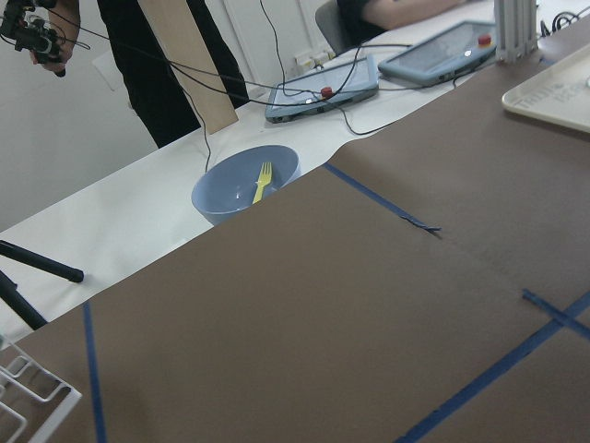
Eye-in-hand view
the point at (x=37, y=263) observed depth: 75 centimetres
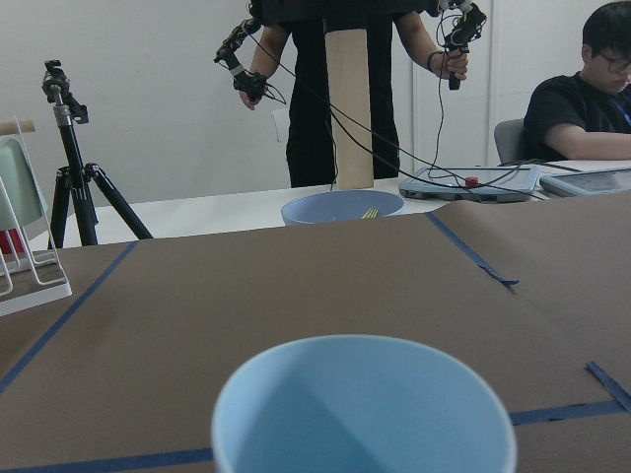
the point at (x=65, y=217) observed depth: 78 centimetres
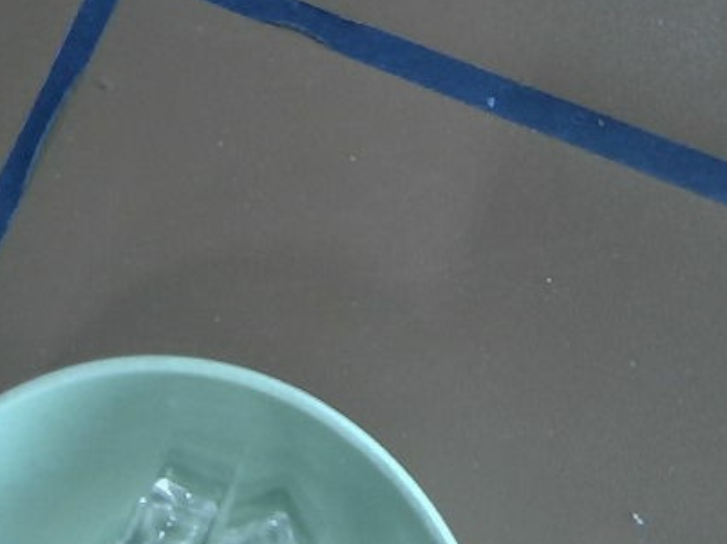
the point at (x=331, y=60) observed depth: 22 centimetres
